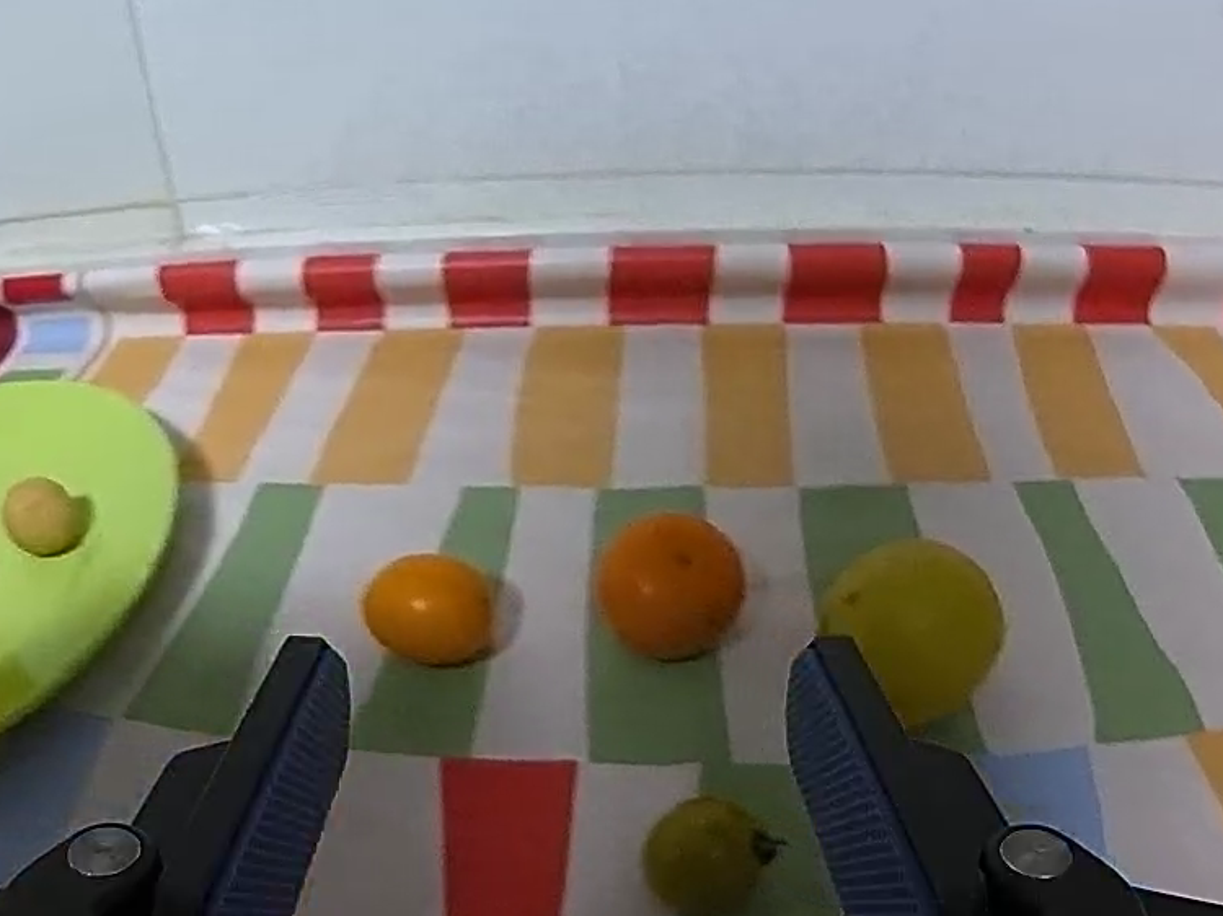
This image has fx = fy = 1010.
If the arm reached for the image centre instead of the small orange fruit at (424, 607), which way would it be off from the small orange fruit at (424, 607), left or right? Right
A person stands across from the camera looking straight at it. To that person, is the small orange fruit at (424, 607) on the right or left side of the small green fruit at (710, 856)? Right
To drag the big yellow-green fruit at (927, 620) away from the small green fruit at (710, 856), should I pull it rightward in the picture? Yes
